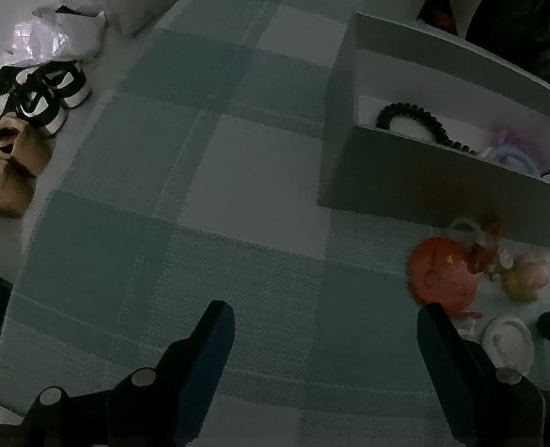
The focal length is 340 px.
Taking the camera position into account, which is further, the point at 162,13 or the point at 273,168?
the point at 162,13

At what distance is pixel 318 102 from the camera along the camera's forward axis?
209 millimetres

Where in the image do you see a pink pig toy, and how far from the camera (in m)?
(525, 280), 0.154 m

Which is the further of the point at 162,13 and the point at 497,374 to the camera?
the point at 162,13

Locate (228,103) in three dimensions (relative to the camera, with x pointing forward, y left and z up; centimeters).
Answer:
(19.8, 2.9, 7.2)

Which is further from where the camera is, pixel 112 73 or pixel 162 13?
pixel 162 13

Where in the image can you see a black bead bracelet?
[414, 121]

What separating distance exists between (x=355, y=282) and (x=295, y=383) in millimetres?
56

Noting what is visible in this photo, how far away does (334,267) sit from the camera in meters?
0.16

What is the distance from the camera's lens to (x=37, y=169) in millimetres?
597

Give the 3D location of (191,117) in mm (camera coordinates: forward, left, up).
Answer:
(190, 50, 61)

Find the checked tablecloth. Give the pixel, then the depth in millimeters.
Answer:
(224, 179), 176 millimeters

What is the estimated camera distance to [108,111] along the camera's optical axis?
18.4 centimetres

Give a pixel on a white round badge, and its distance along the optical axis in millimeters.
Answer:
(509, 341), 151 millimeters

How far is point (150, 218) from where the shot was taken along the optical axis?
0.529 feet

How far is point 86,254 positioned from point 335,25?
25.3 cm

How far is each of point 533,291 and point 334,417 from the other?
132 mm

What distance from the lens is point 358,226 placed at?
0.569 ft

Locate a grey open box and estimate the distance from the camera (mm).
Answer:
(458,190), 145 mm

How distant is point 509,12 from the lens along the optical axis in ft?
1.22

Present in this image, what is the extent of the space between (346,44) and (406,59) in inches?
1.75

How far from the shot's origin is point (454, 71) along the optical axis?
18.3 cm

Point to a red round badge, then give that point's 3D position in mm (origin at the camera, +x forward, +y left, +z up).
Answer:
[442, 274], at (161, -85, -27)
